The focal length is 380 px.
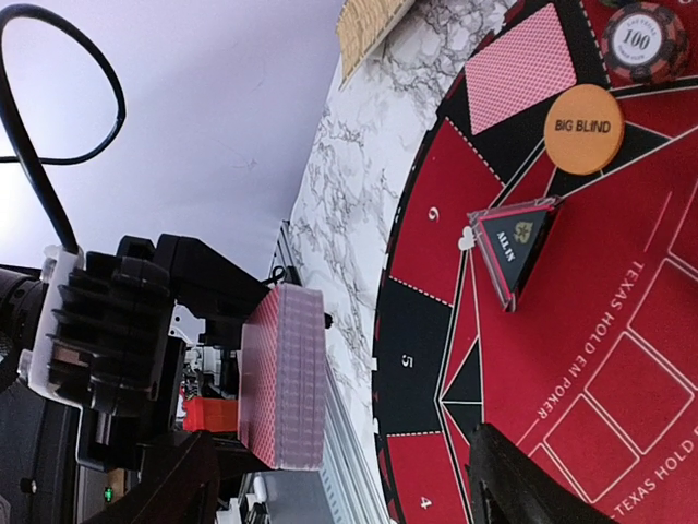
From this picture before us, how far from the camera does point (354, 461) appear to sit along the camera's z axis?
350 millimetres

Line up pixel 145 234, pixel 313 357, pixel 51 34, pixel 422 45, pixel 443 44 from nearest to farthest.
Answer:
pixel 313 357 < pixel 443 44 < pixel 422 45 < pixel 51 34 < pixel 145 234

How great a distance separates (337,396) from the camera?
0.41m

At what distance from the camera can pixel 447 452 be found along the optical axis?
0.23 metres

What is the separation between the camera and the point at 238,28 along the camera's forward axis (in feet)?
1.54

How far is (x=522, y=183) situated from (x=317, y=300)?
0.14 meters

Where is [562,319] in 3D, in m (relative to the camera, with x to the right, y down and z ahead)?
(0.112, 0.030, 0.166)

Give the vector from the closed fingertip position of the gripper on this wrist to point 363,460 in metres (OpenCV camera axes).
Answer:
(0.022, 0.146, 0.241)

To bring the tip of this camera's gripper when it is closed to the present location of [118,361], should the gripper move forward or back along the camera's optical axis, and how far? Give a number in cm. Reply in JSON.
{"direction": "back", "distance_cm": 2.9}

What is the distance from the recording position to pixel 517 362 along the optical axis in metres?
0.19

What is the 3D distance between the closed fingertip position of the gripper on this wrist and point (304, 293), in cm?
5.5

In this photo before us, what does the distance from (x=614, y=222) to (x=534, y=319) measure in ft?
0.22

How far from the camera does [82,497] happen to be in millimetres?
3292

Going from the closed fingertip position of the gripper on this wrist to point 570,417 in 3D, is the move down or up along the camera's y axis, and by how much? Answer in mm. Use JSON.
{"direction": "down", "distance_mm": 26}

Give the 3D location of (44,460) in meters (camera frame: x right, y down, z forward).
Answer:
(-3.547, 2.409, 3.086)

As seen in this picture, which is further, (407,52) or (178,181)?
(178,181)

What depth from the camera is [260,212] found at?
68.2 centimetres

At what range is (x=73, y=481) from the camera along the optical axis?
3307mm

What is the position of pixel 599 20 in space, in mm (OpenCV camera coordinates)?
(139, -127, 140)

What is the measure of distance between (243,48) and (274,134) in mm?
155

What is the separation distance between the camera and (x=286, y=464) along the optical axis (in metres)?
0.10

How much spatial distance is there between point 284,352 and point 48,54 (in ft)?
1.99

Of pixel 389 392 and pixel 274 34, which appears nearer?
pixel 389 392

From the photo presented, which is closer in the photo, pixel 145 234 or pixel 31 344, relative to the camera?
pixel 31 344

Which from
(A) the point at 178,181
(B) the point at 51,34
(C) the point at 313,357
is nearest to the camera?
(C) the point at 313,357

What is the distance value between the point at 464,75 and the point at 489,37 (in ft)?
0.12

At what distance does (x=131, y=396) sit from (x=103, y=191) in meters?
0.64
